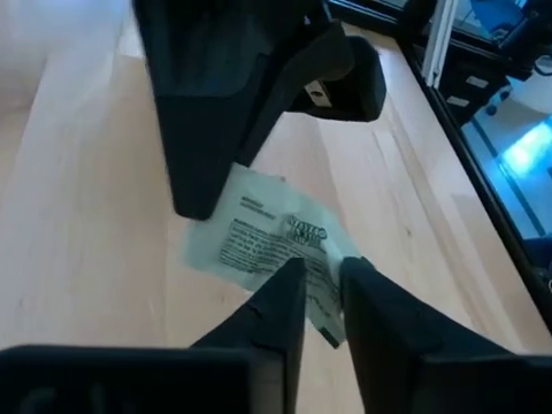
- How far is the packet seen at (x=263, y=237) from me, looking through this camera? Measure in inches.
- 4.4 in
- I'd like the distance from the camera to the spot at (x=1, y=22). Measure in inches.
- 11.6 in
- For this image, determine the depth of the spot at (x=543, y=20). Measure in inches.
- 23.9 in
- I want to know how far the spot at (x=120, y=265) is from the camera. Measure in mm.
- 220 mm
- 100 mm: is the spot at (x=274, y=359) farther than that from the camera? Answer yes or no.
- No
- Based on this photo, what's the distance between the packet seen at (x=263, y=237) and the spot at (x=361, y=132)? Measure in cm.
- 31.1 cm
